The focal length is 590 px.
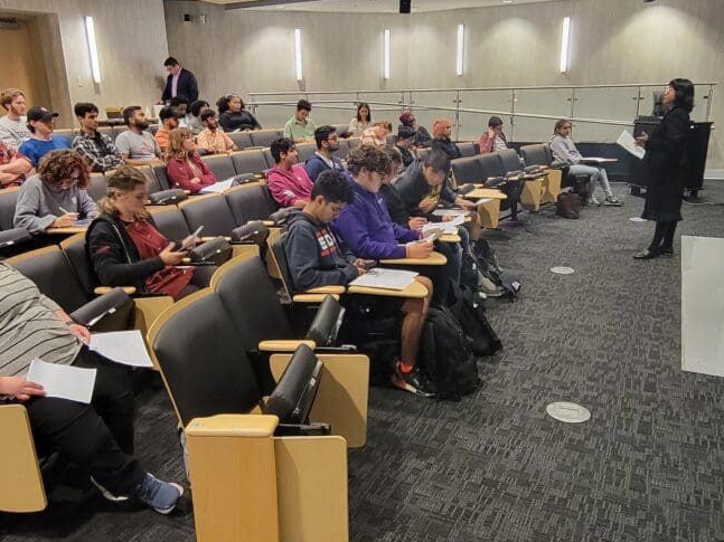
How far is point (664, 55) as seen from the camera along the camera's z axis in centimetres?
1057

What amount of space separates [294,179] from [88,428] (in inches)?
122

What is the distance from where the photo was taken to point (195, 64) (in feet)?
36.8

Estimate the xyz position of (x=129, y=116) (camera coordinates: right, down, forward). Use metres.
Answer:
(-2.21, -1.47, 5.54)

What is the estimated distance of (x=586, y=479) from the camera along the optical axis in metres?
2.26

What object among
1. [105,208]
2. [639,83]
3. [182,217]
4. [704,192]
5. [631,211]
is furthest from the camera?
[639,83]

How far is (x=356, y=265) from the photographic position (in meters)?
2.99

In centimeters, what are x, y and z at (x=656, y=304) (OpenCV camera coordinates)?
(204, 23, 417)

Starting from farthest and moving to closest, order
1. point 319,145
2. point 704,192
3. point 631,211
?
point 704,192 > point 631,211 > point 319,145

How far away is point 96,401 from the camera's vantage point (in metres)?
2.02

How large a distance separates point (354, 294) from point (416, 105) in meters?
9.35

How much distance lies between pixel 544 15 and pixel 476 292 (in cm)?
928

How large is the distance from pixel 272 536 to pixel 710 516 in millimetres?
1526

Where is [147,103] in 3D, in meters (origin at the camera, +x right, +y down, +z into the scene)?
(-3.73, -2.91, 10.14)

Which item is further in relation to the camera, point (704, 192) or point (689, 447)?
point (704, 192)

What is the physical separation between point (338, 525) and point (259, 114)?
11513mm

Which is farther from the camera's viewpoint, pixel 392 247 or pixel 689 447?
pixel 392 247

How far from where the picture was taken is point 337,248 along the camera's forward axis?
2.93 meters

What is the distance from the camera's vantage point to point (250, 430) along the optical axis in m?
1.45

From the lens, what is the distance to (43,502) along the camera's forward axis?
1765 mm

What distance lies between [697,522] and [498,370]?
124 cm

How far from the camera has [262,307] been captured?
7.38 ft

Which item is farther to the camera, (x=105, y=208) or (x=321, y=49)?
(x=321, y=49)
